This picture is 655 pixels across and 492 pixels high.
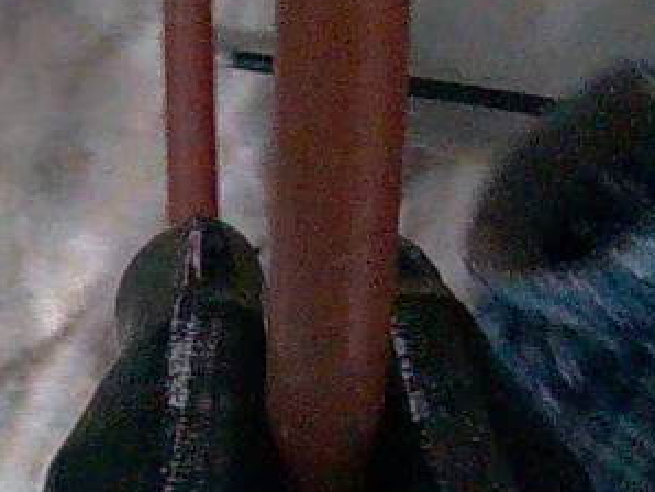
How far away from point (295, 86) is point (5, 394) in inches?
28.47

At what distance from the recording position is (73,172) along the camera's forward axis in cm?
78.9

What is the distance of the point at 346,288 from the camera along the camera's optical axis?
63 millimetres

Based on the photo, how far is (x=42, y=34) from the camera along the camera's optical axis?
83.4cm

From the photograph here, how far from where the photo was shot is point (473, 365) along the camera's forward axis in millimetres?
69

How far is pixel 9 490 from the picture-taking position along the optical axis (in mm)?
696

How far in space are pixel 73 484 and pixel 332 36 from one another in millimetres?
35

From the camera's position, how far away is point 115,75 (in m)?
0.824

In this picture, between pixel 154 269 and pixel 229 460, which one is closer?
pixel 229 460

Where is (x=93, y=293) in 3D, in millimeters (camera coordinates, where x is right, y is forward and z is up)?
(-203, 754, -41)

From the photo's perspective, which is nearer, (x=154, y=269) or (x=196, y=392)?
(x=196, y=392)

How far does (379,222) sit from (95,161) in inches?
30.16

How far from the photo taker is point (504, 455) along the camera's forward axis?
63mm

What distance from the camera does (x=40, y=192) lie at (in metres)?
0.781

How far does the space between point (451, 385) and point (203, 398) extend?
18 millimetres

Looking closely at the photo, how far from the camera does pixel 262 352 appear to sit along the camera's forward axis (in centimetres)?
7.0

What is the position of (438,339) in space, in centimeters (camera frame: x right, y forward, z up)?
(0.8, 7.1, -0.7)

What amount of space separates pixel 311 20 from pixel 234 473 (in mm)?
31

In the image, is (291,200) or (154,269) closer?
(291,200)

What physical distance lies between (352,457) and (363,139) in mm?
23

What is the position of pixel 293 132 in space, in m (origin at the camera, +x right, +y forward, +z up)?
(-0.002, 0.062, 0.008)
